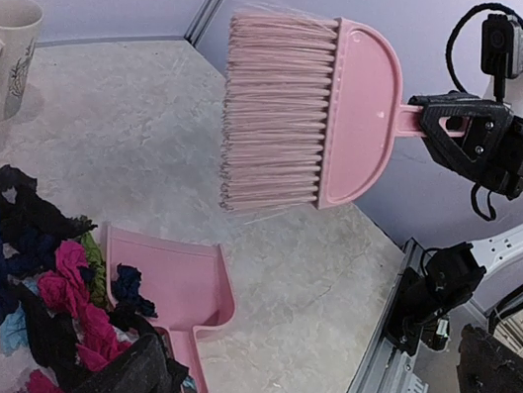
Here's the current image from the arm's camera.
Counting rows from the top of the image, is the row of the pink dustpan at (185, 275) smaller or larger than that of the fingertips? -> smaller
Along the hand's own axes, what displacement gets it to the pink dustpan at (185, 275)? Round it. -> left 0.14m, down 0.17m, forward 0.22m
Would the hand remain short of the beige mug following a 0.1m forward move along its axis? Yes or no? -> yes
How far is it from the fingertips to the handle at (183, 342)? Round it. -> 0.25m
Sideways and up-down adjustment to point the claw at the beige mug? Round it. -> left 0.31m, up 0.11m
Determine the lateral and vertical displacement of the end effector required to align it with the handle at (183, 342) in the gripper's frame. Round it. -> left 0.12m, down 0.17m
